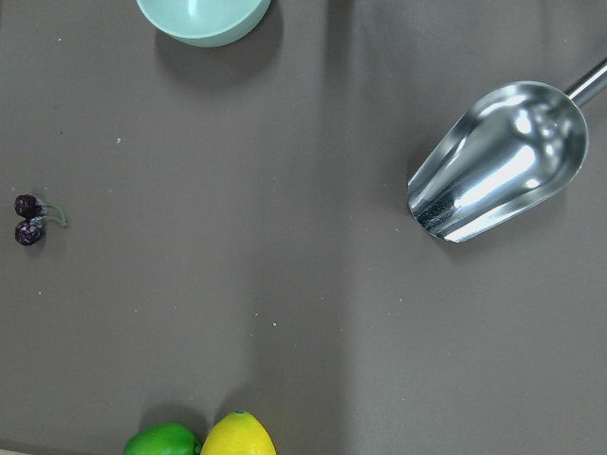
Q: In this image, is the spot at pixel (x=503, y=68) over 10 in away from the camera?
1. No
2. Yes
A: 2. Yes
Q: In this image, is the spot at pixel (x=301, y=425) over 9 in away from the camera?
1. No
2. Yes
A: 2. Yes
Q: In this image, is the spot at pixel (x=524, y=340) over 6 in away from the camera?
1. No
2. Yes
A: 2. Yes
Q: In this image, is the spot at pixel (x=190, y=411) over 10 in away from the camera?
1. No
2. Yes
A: 2. Yes
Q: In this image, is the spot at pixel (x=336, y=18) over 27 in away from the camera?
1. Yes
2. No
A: 2. No
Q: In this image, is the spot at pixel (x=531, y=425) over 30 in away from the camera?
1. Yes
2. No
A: 2. No
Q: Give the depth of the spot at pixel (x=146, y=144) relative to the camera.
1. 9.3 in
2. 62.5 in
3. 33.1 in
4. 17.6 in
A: 4. 17.6 in
